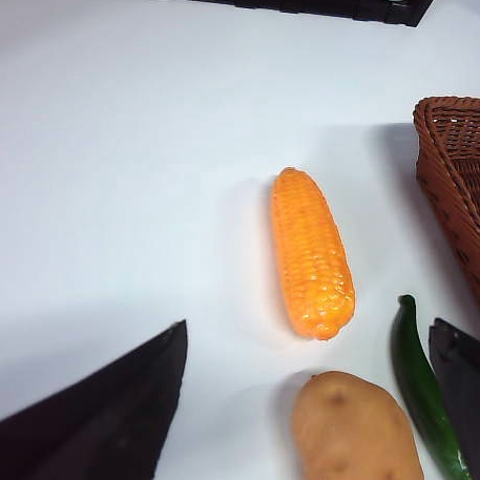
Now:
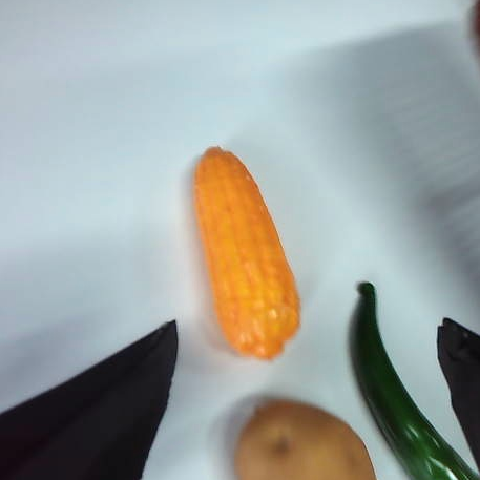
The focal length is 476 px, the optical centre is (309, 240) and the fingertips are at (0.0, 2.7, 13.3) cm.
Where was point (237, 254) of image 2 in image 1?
[308, 247]
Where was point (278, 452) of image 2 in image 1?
[336, 402]
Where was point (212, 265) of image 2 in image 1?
[285, 255]
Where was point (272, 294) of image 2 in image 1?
[335, 282]
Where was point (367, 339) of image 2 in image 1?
[407, 339]
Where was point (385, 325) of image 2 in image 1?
[422, 332]
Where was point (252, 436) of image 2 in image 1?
[314, 389]
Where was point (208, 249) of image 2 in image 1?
[282, 242]
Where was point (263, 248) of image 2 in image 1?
[329, 245]
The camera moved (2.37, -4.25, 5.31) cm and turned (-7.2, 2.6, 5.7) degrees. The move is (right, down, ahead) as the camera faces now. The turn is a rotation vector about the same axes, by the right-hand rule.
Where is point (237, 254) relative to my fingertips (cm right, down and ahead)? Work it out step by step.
In image 1: (308, 247)
Lens distortion: small
With the camera's turn undone = (308, 247) rotated by (7.2, -2.6, -5.7) degrees = (284, 188)
Parallax in y = 188 - 254 = -66 px
Pixels from centre = 188 - 240 = -52 px
Depth = (focal length * move down - pixels from centre * move ahead) / parallax = (476 * (-4.25) - (-52) * 5.31) / (-66) = (-2023 - (-276.12)) / (-66) = -1746.88 / (-66) = 26.5 cm
Right of the camera = (x - centre x) * depth / focal length = (237 - 309) * 26.5 / 476 = -4.0 cm
Down from the camera = (y - centre y) * depth / focal length = (254 - 240) * 26.5 / 476 = 0.8 cm
Offset = (right, down, depth) - fingertips = (-4.0, 0.8, 26.5) - (0.0, 2.7, 13.3) = (-4.0, -1.9, 13.2) cm
If I closed now, would that point be between the fingertips? no
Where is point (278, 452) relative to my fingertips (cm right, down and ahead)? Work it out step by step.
In image 1: (336, 402)
Lens distortion: small
With the camera's turn undone = (336, 402) rotated by (7.2, -2.6, -5.7) degrees = (326, 335)
Parallax in y = 335 - 452 = -117 px
Pixels from centre = 335 - 240 = 95 px
Depth = (focal length * move down - pixels from centre * move ahead) / parallax = (476 * (-4.25) - 95 * 5.31) / (-117) = (-2023 - 504.45) / (-117) = -2527.45 / (-117) = 21.6 cm
Right of the camera = (x - centre x) * depth / focal length = (278 - 309) * 21.6 / 476 = -1.4 cm
Down from the camera = (y - centre y) * depth / focal length = (452 - 240) * 21.6 / 476 = 9.6 cm
Offset = (right, down, depth) - fingertips = (-1.4, 9.6, 21.6) - (0.0, 2.7, 13.3) = (-1.4, 6.9, 8.3) cm
If I closed now, would that point be between the fingertips? no
